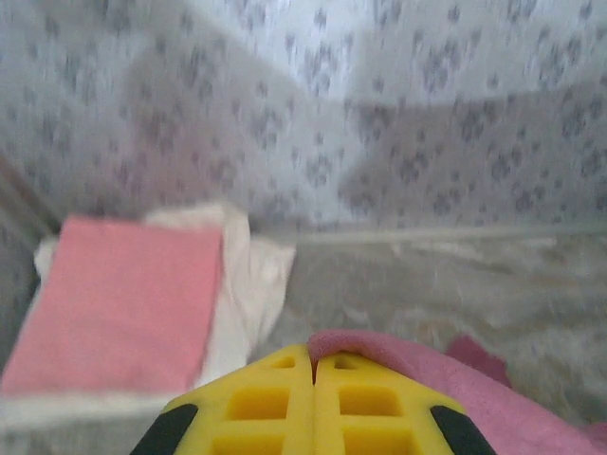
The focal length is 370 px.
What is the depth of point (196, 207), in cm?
48.7
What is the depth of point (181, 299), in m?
0.414
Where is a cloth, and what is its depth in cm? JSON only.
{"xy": [120, 318], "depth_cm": 40.0}
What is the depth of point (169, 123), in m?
0.395
